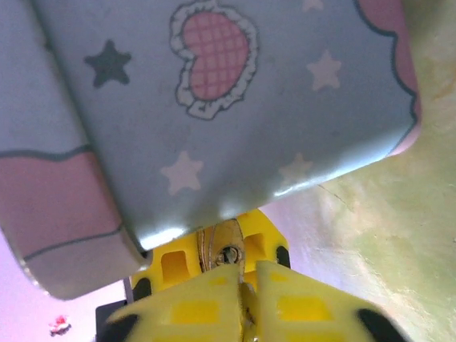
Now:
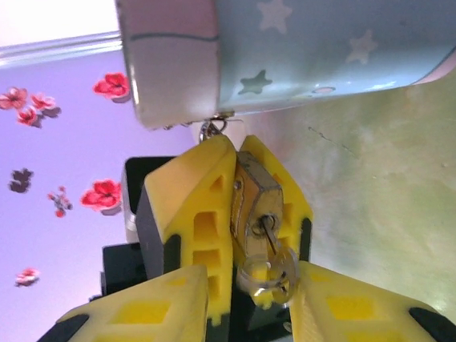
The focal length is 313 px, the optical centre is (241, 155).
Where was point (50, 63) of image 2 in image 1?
hidden
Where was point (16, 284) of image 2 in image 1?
[49, 331]
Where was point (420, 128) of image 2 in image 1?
[416, 189]
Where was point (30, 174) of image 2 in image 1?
hidden
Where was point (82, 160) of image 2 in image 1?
hidden
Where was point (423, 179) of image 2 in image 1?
[431, 252]
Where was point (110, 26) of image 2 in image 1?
hidden
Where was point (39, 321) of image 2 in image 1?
out of view
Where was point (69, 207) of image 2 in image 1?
hidden
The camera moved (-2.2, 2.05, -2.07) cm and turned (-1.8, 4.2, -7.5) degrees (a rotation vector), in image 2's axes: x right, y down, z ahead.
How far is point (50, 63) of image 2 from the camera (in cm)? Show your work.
In image 1: hidden, so can't triangulate
Depth by eye ≈ 76.7 cm
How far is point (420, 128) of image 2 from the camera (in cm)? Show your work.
In image 1: (416, 189)
Lens distortion: small
Corrected for the turn = (416, 189) rotated by (1.8, -4.2, 7.5) degrees = (381, 198)
Shift in y = 198 - 128 = 70 px
Pixels from centre = 198 - 155 = 43 px
Depth = (focal length * move down - pixels from centre * move ahead) / shift = (313 * 2.05 - 43 * (-2.07)) / 70 = (641.65 - (-89.01)) / 70 = 730.66 / 70 = 10.4 cm
